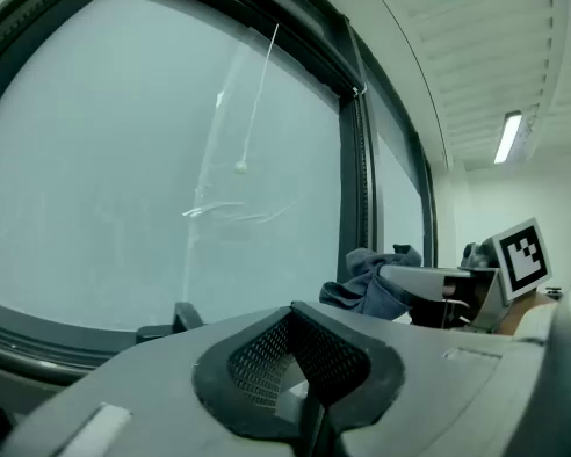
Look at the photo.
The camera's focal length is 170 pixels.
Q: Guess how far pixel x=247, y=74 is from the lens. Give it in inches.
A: About 12.2 inches from the camera.
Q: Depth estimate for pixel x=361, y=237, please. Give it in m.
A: Depth: 0.449 metres.
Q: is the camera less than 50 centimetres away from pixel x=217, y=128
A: Yes
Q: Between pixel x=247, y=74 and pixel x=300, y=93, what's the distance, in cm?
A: About 17.6 centimetres apart.
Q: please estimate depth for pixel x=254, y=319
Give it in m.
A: The depth is 0.092 metres.
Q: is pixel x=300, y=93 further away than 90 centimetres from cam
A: No
